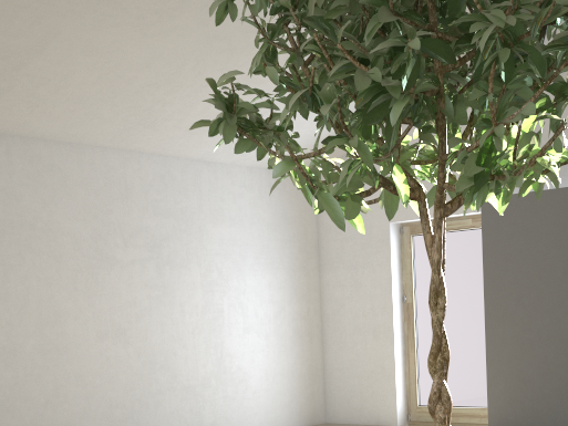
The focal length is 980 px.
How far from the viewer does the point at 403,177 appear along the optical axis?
66.3 inches

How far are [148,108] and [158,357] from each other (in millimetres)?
2267

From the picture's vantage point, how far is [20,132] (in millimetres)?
8299

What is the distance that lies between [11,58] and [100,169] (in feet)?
5.72

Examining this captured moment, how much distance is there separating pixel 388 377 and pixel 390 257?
128cm

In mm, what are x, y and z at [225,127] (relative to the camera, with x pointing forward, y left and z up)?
(1793, 103, 147)

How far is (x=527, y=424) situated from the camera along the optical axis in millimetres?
8835

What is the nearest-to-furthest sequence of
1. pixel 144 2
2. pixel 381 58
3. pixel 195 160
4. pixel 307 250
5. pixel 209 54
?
pixel 381 58 → pixel 144 2 → pixel 209 54 → pixel 195 160 → pixel 307 250

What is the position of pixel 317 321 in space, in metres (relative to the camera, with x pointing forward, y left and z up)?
(10.90, -0.37, -1.20)

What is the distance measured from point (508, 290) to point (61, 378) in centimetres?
411

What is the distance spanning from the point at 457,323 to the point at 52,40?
195 inches

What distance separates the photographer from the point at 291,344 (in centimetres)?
1054

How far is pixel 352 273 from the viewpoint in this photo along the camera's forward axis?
10712 mm

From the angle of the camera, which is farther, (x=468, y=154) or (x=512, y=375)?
(x=512, y=375)

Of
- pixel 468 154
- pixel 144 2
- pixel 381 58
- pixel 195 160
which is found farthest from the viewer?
pixel 195 160

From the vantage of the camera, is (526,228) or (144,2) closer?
(144,2)

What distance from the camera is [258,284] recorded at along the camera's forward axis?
404 inches

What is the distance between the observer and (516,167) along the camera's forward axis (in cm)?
173

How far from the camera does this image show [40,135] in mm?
8444

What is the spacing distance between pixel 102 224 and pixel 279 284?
2.35 metres

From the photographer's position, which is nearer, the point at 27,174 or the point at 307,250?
the point at 27,174

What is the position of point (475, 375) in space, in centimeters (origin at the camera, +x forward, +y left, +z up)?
(984, -195, -164)

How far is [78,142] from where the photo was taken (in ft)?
28.7
